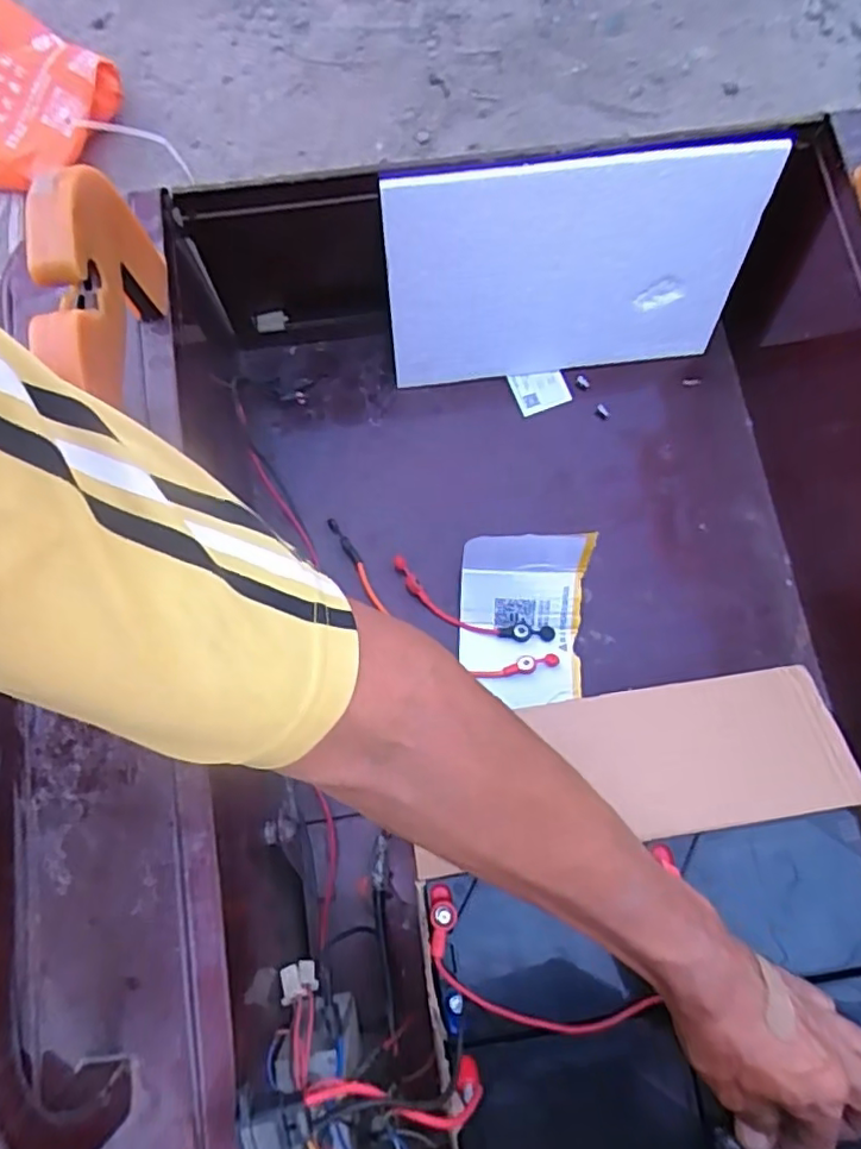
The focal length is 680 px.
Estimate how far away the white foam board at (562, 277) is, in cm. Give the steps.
Opposite edges: (380, 203), (789, 158)
True size ≈ 34.5 cm
Size in the image = √((789 - 380)² + (203 - 158)²) = 411 px
Depth = focal length × true size / size in the image = 680 × 34.5 / 411 = 57.1 cm
